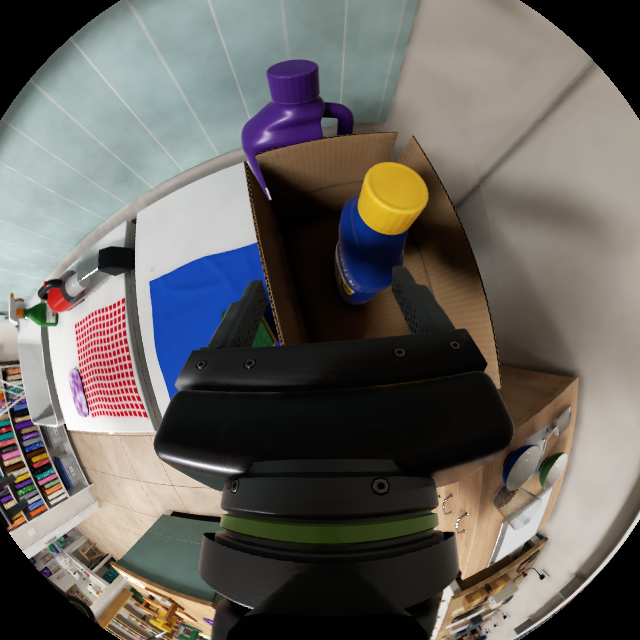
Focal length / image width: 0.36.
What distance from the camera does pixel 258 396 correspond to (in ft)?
0.206

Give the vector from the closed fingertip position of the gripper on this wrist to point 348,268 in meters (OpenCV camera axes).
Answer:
(0.026, -0.031, 0.082)

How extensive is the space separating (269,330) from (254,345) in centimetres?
3.7

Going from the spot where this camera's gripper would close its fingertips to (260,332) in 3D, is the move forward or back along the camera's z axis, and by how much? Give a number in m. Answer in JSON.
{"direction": "forward", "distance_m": 0.210}

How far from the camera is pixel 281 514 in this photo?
3.1cm

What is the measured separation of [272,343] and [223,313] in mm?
104

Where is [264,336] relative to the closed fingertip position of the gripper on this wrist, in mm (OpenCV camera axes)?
(-98, 54, 209)

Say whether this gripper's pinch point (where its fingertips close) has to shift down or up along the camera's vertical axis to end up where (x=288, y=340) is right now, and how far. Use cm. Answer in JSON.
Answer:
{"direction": "down", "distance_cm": 4.6}

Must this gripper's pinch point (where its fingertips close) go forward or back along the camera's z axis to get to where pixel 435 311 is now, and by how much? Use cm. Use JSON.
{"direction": "back", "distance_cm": 5.8}

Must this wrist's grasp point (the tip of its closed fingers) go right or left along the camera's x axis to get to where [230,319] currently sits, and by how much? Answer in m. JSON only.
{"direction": "left", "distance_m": 0.056}

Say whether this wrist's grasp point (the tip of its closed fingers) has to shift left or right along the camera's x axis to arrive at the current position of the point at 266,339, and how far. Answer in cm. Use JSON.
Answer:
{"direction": "left", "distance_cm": 9.5}

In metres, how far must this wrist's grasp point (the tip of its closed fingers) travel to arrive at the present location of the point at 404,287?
0.056

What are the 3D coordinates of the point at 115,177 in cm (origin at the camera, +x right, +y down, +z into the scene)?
(-48.4, -33.8, 30.3)

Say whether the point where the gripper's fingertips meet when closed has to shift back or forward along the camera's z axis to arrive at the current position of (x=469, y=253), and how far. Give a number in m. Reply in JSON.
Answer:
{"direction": "forward", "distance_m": 0.048}

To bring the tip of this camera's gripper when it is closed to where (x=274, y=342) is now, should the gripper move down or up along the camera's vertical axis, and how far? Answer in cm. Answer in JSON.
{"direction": "down", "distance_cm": 6.4}

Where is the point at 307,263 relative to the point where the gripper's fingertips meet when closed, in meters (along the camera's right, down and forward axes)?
(-0.028, -0.077, 0.244)

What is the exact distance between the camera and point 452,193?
2.800ft

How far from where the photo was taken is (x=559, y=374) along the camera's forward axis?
538 mm

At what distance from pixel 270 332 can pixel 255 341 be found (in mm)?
31

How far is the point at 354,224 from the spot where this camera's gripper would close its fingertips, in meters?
0.072
